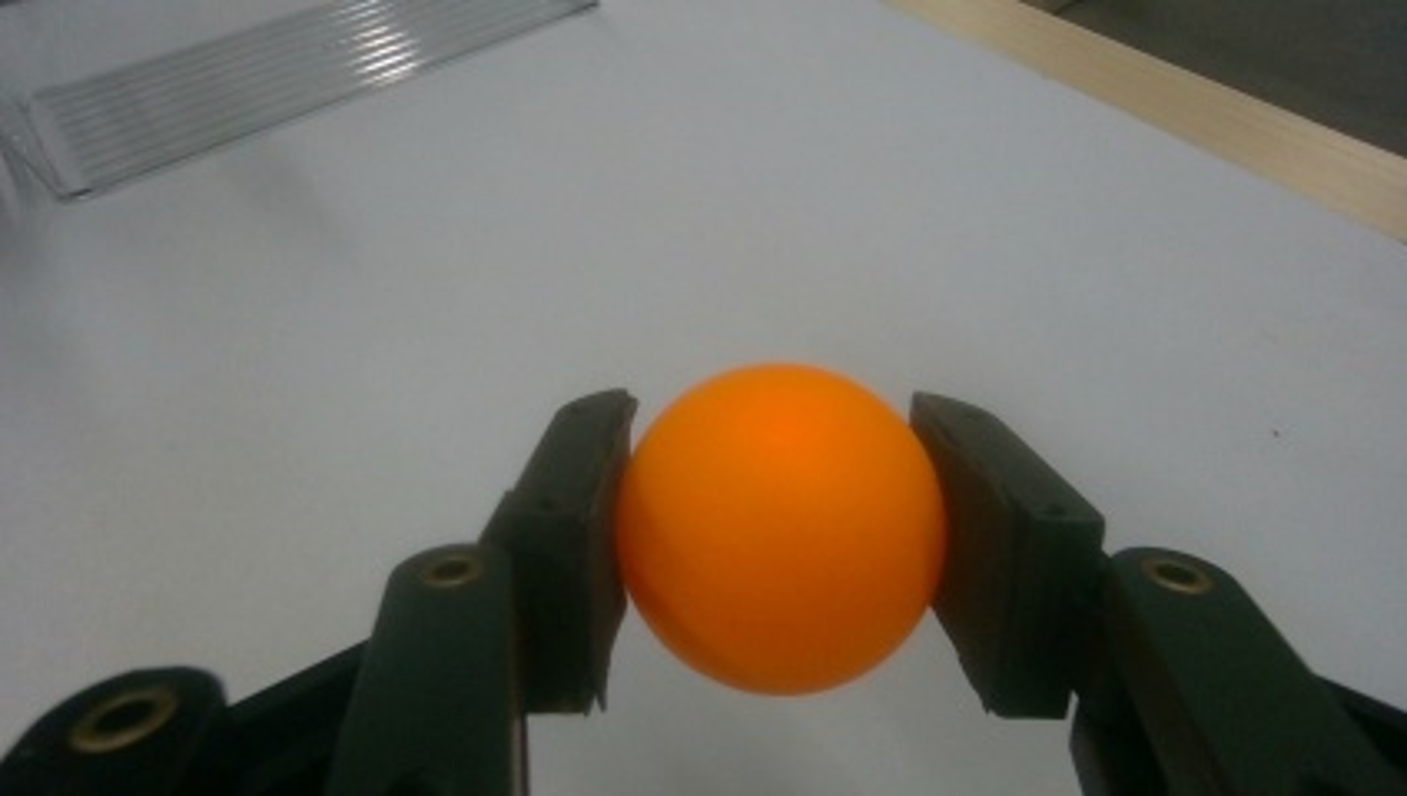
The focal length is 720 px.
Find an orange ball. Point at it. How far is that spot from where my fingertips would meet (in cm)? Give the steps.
Where the fingertips would meet: at (759, 439), depth ≈ 11.2 cm
Orange ball: at (778, 509), depth ≈ 7.1 cm
Forward = object depth − fingertip depth = 7.1 − 11.2 = -4.1 cm
Right of the fingertips ≈ -0.1 cm
Down from the fingertips ≈ 0.4 cm
Straight-line distance = √(forward² + right² + down²) = √((-4.1)² + (-0.1)² + 0.4²) = 4.1 cm
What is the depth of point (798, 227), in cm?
26.3
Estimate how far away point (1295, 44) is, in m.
1.58
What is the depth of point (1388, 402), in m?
0.21
